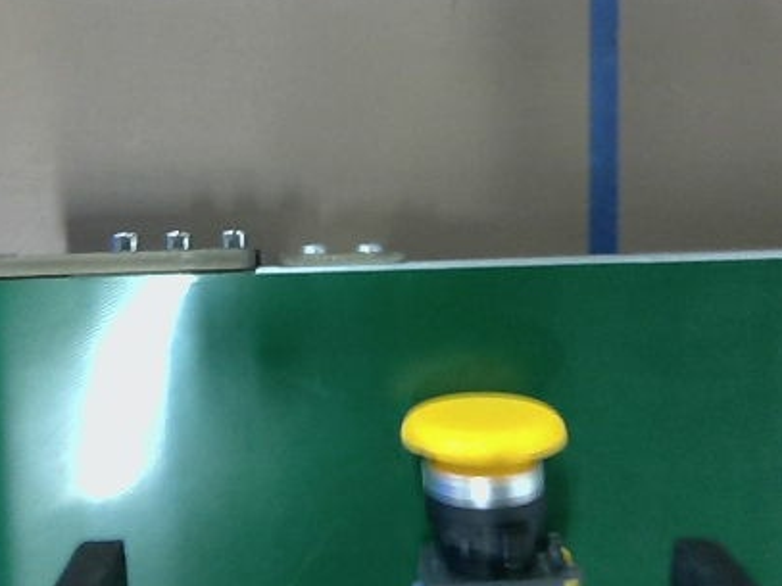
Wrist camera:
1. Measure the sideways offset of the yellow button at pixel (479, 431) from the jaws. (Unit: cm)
Right 2.3 cm.
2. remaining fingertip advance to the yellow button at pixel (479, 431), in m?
About 0.065 m.
